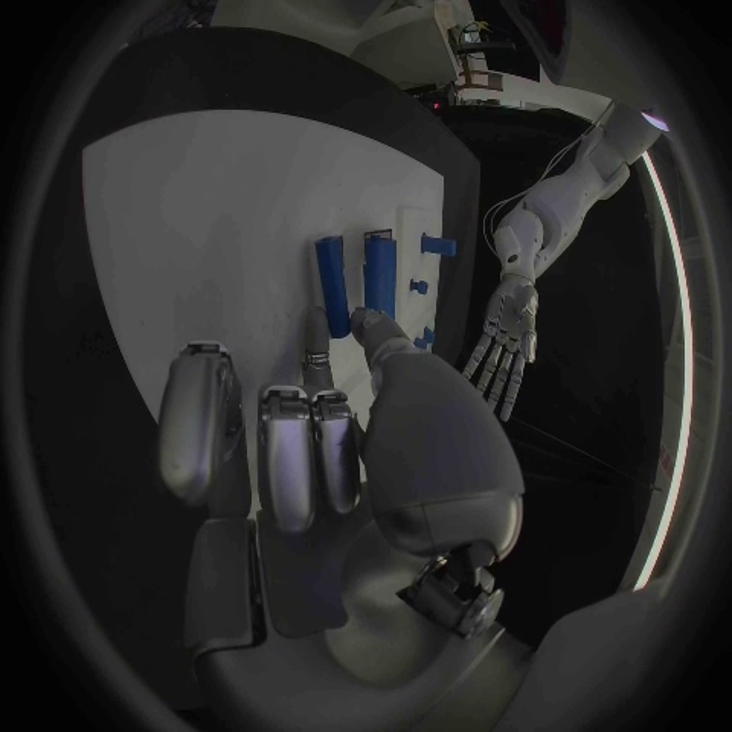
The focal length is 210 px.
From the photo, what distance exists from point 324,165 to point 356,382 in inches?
6.19

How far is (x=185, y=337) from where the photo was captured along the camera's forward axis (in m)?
0.084

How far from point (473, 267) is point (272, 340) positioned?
30.91 inches

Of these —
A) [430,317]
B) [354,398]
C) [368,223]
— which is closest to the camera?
[368,223]

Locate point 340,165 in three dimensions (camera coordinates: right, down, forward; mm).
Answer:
(-16, -123, 129)

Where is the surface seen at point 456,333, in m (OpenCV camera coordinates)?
(0.305, -0.082, 0.613)

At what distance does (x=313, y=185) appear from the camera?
0.118m

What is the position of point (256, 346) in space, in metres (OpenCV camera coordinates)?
(-0.066, -0.009, 0.120)

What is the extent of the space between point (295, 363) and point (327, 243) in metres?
0.073

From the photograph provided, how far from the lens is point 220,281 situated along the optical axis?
0.301 ft

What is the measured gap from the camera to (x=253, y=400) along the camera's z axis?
12.6cm

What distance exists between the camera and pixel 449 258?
1.250 ft

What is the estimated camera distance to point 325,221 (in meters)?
0.135

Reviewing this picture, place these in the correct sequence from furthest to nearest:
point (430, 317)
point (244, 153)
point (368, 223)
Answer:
point (430, 317) > point (368, 223) > point (244, 153)

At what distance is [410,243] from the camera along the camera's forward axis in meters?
0.225

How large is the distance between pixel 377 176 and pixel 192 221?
157 millimetres

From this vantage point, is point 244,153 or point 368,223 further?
point 368,223

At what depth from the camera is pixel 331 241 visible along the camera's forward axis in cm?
11.9

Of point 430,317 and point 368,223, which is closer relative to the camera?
point 368,223

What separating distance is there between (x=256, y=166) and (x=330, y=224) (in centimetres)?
6.3

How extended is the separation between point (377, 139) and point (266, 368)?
0.621 ft

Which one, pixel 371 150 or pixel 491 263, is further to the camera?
pixel 491 263

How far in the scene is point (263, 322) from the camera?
0.392ft
